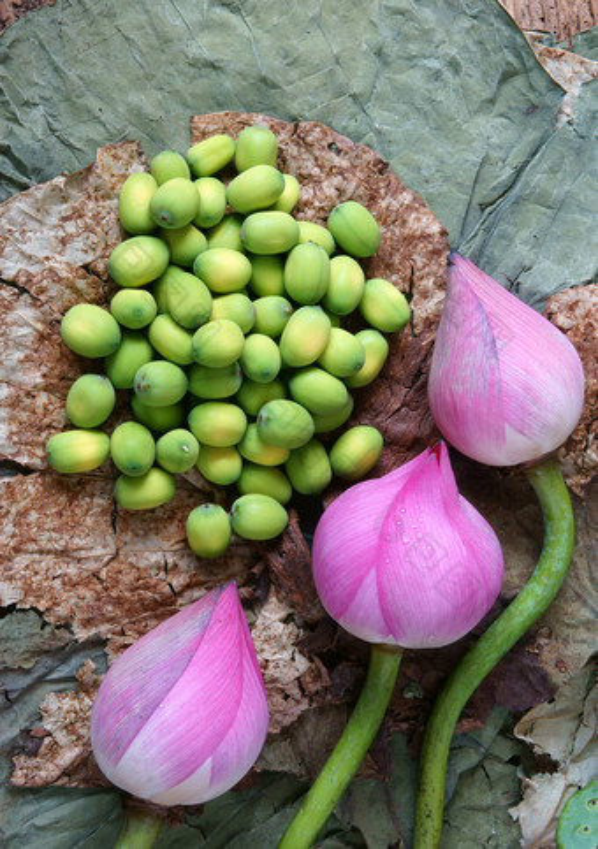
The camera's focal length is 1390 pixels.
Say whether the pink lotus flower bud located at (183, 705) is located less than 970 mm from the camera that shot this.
yes
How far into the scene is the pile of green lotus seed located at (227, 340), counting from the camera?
approximately 500 mm
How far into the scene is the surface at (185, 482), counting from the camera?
approximately 534 mm
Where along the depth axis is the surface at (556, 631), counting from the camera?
approximately 554 mm
